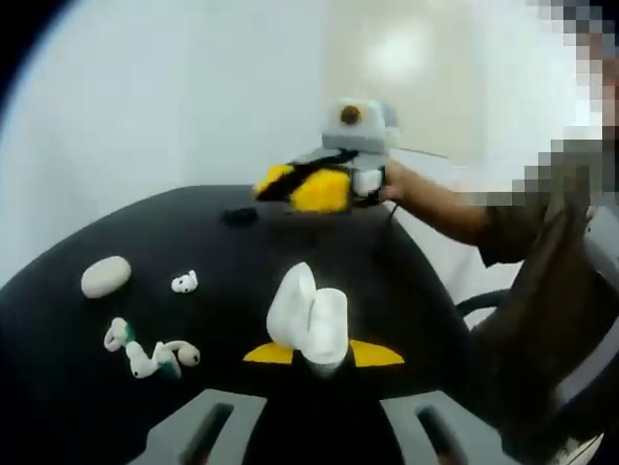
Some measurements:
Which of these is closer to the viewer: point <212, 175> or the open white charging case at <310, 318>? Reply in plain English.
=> Of point <212, 175> and the open white charging case at <310, 318>, the one in front from the camera's view is the open white charging case at <310, 318>.
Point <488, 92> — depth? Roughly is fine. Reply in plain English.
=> From the lens, point <488, 92> is about 51 centimeters away.
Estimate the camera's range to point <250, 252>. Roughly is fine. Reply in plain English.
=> The camera sees point <250, 252> at a depth of 25 centimeters.
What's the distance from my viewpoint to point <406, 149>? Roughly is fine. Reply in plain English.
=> From the lens, point <406, 149> is about 66 centimeters away.
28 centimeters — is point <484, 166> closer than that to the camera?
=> no
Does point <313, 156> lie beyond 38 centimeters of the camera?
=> no
